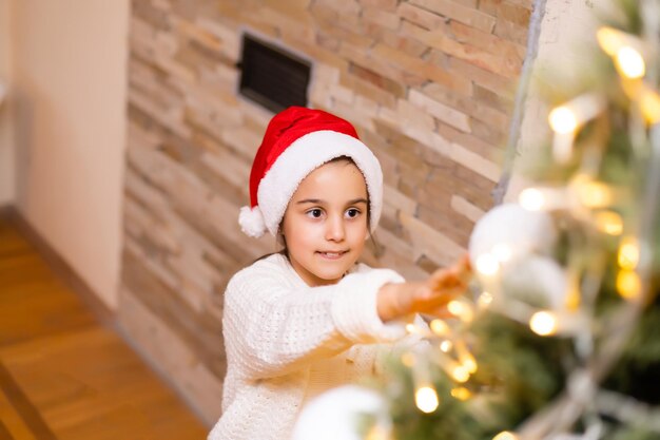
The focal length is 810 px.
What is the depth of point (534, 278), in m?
0.667
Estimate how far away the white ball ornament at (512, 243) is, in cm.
71.9
